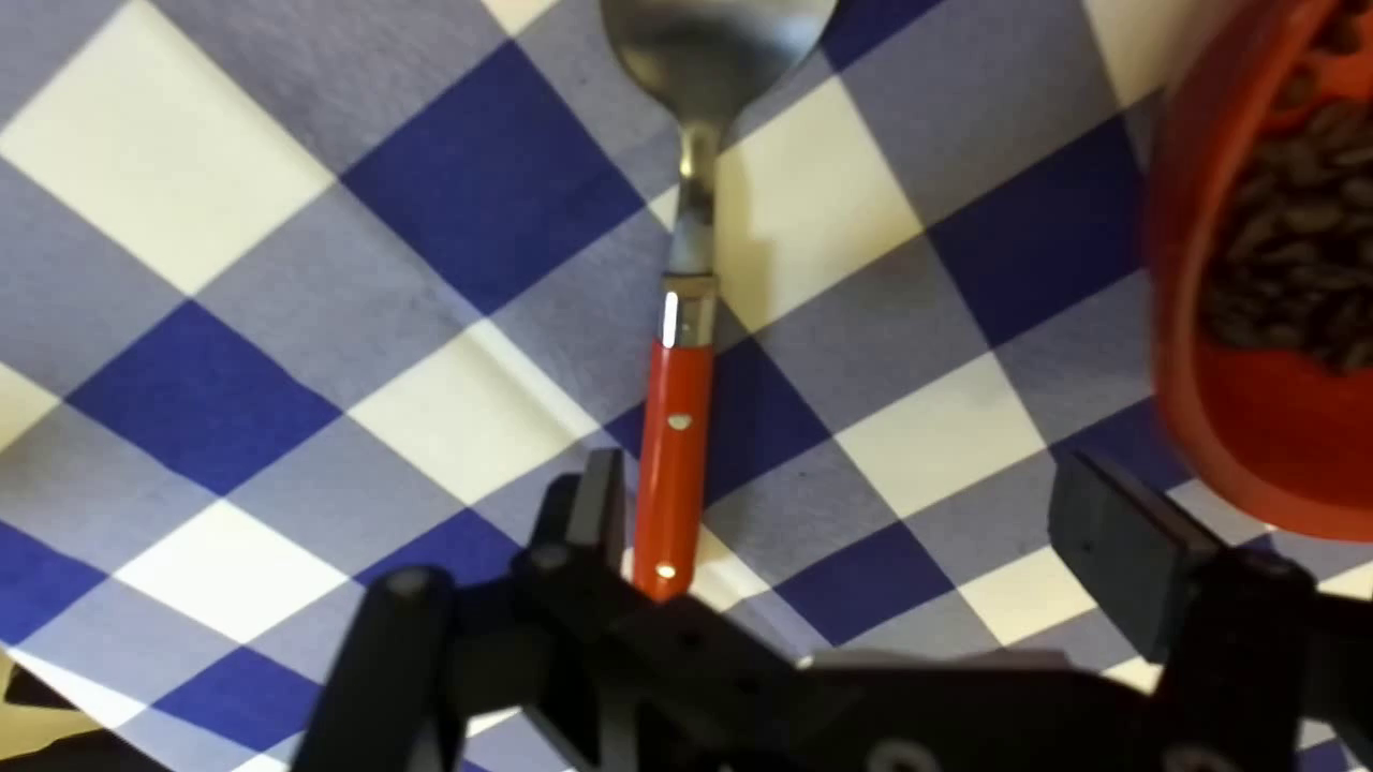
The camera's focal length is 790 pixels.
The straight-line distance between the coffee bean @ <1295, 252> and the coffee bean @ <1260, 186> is 0.7 in.
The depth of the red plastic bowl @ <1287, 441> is 6.8 in.
